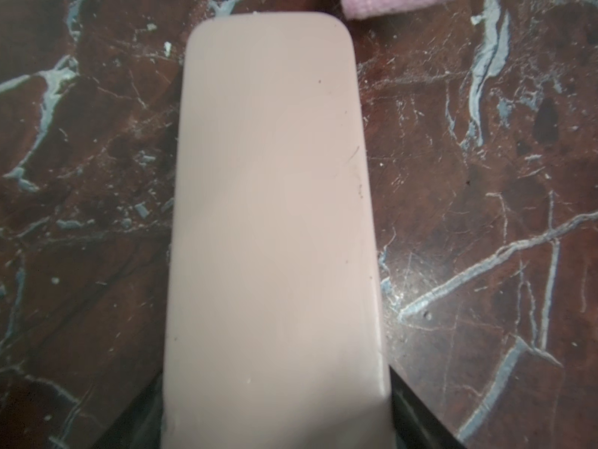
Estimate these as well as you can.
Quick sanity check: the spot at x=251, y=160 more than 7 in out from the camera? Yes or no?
No
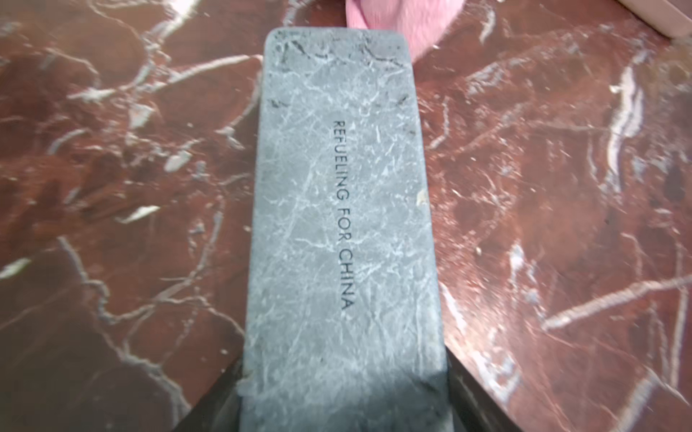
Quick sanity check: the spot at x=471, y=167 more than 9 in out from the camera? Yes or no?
No
